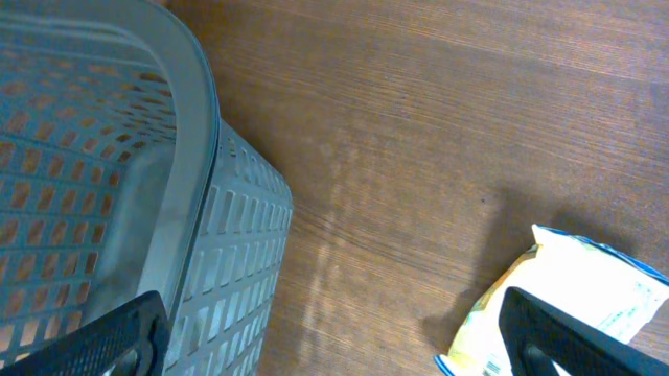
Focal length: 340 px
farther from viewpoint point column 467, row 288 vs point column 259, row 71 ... Point column 259, row 71
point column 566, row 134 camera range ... 15 inches
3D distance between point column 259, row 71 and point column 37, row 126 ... 10 inches
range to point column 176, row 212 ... 6 inches
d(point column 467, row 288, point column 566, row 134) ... 8 inches
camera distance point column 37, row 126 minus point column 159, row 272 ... 6 inches
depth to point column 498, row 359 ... 13 inches
